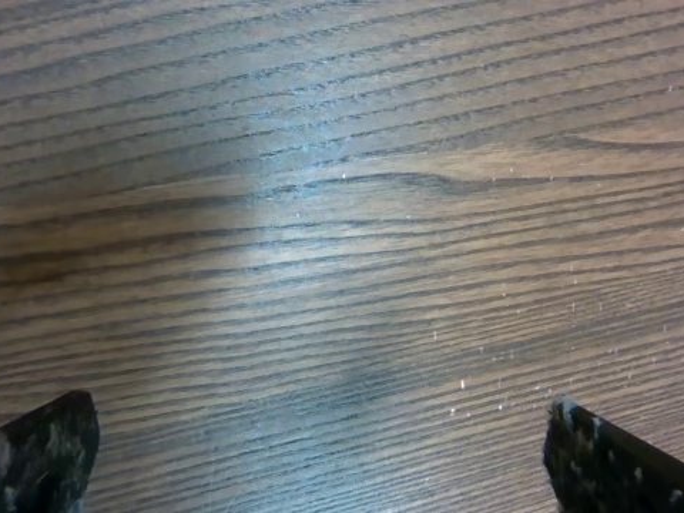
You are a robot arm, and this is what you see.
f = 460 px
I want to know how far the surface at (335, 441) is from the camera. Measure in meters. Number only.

0.159

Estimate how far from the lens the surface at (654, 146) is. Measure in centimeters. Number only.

18.3

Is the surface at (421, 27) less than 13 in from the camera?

Yes.

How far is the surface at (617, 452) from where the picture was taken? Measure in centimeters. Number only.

7.4

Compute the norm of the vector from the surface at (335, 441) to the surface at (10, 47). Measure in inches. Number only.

6.0

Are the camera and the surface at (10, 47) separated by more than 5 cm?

Yes.

